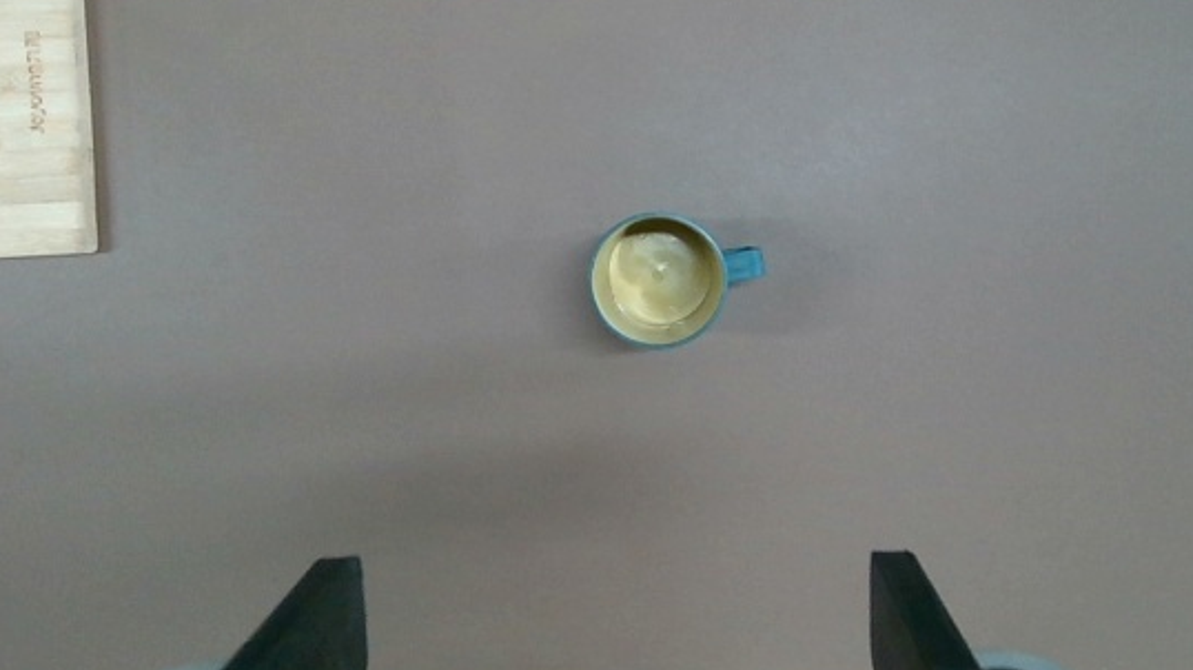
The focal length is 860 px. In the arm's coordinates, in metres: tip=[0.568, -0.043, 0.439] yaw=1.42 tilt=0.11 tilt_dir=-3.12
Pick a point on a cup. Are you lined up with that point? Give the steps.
Cup: pixel (664, 280)
Spot straight below the gripper: (665, 340)
Offset right in the picture ≈ -0.001 m
Offset up in the picture ≈ 0.038 m
Picture right, in the arm's axes = (cos(yaw), sin(yaw)) = (cos(1.42), sin(1.42)) = (0.150, 0.989)
Picture up, in the arm's axes = (-sin(yaw), cos(yaw)) = (-0.989, 0.150)
Move = offset right × picture right + offset up × picture up = -0.001 × (0.150, 0.989) + 0.038 × (-0.989, 0.150) = (-0.038, 0.005) m
Target = tip + move = (0.568, -0.043) + (-0.038, 0.005) = (0.530, -0.038) m
Distance to move = √((-0.038)² + 0.005²) = 0.038 m
Lined up (within 0.02 m)? 0.038 ≥ 0.02, so no
